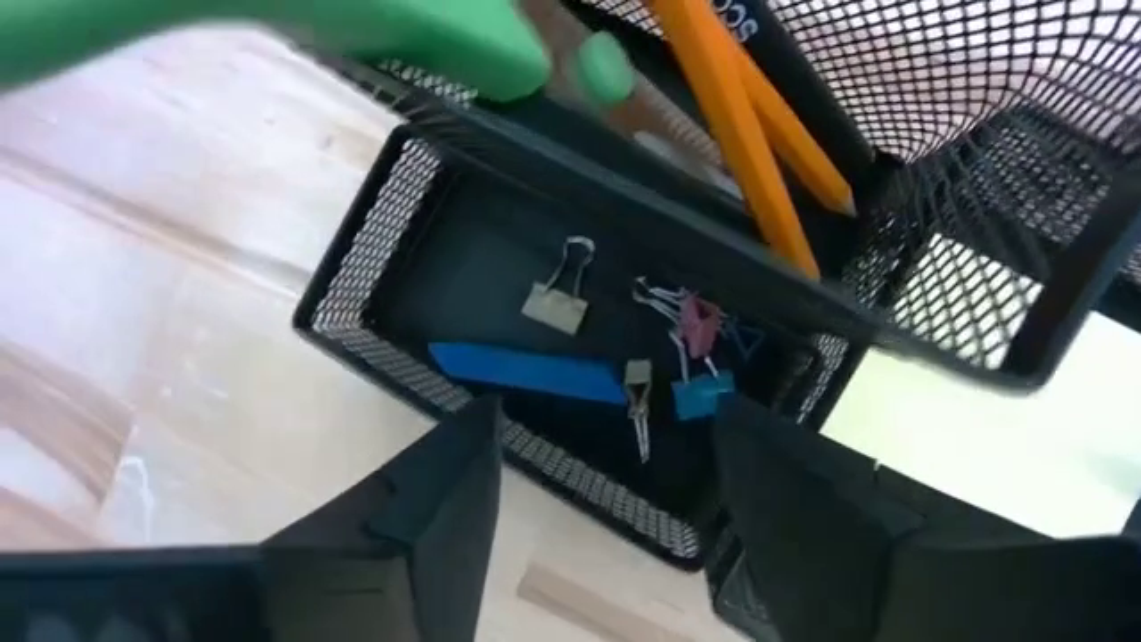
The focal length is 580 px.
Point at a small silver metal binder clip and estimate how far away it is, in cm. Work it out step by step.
Position in the image: (557, 309)
Endpoints: (547, 325), (584, 238)
Apparent size = sqrt((584 - 547)^2 + (325 - 238)^2) = 95 px
True size ≈ 2.5 cm
Distance from the camera = focal length * true size / apparent size = 580 * 2.5 / 95 = 15.3 cm
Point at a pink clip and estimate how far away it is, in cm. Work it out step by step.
Position in the image: (699, 321)
Endpoints: (700, 298), (700, 357)
Apparent size = 357 - 298 = 59 px
True size ≈ 1.5 cm
Distance from the camera = focal length * true size / apparent size = 580 * 1.5 / 59 = 14.7 cm
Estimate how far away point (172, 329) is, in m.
0.175
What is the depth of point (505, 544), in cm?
16.1
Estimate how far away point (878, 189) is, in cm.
14.2
